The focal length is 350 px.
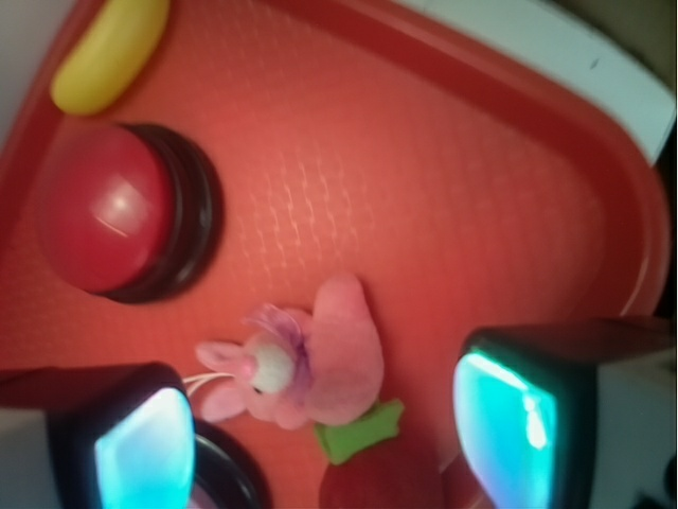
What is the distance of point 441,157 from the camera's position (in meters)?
0.143

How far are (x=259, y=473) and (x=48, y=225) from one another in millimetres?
144

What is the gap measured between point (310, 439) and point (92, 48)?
0.209 meters

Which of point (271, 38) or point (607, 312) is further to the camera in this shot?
point (271, 38)

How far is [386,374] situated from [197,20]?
0.632ft

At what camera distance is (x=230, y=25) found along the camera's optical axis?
0.164 meters

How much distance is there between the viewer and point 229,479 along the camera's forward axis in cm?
14.8

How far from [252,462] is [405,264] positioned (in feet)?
0.380

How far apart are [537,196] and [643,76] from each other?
7.3 cm

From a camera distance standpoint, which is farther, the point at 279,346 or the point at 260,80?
the point at 260,80

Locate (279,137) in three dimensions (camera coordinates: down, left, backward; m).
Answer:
(-0.056, 0.019, -0.158)

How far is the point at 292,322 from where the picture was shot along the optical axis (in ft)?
0.459

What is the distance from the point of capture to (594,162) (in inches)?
4.90

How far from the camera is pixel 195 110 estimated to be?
0.168 m

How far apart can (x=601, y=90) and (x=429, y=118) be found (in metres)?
0.073

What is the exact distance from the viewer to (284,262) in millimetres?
157

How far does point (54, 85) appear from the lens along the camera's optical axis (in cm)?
16.6

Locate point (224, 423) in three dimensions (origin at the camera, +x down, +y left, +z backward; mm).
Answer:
(78, 47, -163)

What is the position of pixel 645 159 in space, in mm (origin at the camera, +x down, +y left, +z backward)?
(-36, -116, -113)

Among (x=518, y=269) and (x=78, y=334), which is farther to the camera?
(x=78, y=334)

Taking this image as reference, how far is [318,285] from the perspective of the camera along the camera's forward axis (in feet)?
0.503
